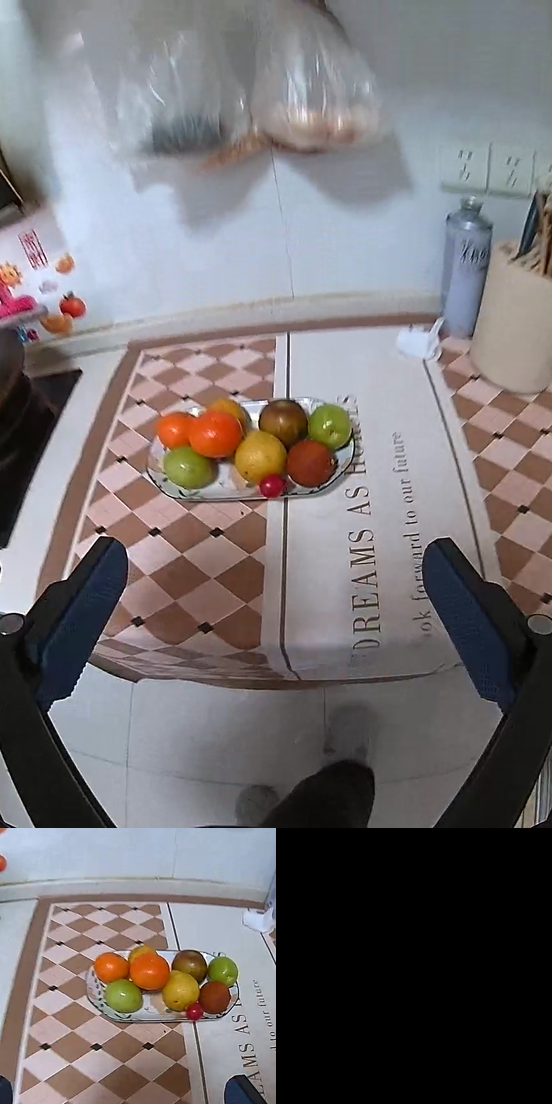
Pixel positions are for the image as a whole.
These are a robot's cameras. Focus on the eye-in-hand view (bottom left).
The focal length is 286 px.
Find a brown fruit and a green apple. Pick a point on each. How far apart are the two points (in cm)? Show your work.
Brown fruit: pixel (190, 965), depth ~ 47.8 cm
Green apple: pixel (124, 994), depth ~ 44.8 cm
Gap in the image plane ~ 12.5 cm
Depth gap = 47.8 - 44.8 = 3.0 cm
Distance = sqrt(gap in the image plane**2 + depth gap**2) = sqrt(12.5**2 + 3.0**2) = 12.9 cm
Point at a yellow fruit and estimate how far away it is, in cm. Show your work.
Location: (180, 990)
Opposite edges: (175, 1011), (186, 973)
Size in the image = sqrt((186 - 175)**2 + (1011 - 973)**2) = 40 px
True size ~ 6.5 cm
Depth = focal length * true size / size in the image = 286 * 6.5 / 40 = 46.5 cm
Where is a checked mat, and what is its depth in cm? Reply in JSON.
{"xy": [96, 1066], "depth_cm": 43.4}
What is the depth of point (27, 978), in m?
0.536
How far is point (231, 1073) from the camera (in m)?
0.423
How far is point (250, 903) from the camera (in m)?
0.703
